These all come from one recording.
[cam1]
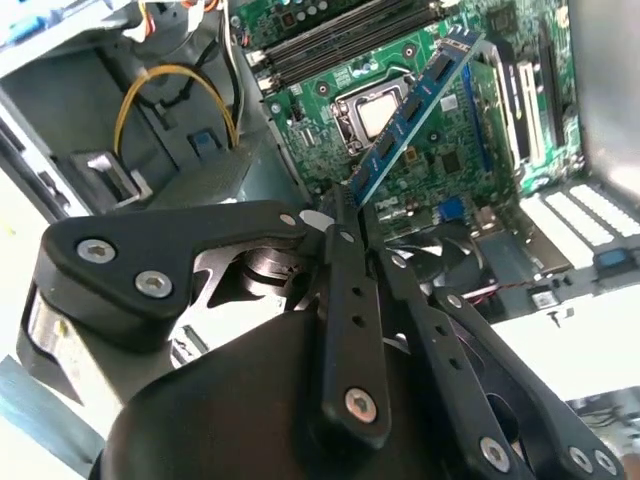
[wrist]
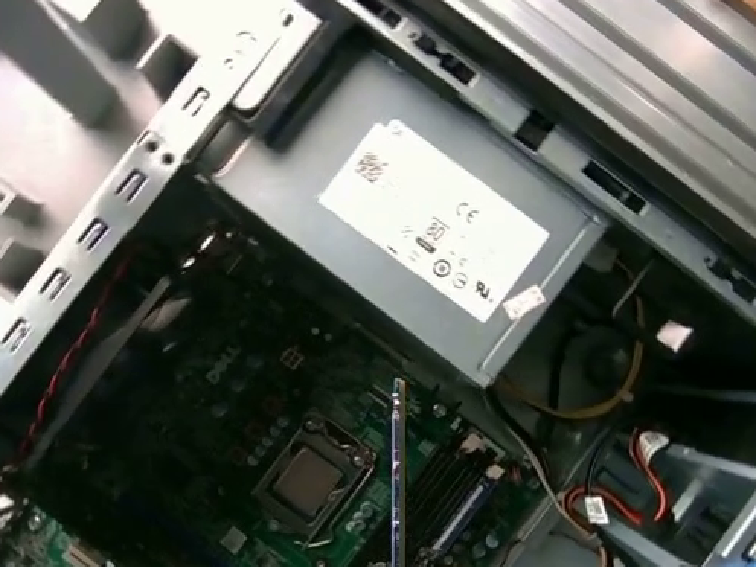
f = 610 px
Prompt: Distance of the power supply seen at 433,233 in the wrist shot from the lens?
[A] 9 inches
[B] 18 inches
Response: [A]

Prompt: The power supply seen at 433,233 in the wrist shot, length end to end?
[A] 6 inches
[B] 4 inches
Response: [B]

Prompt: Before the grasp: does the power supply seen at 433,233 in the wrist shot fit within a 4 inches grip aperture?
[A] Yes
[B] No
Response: [A]

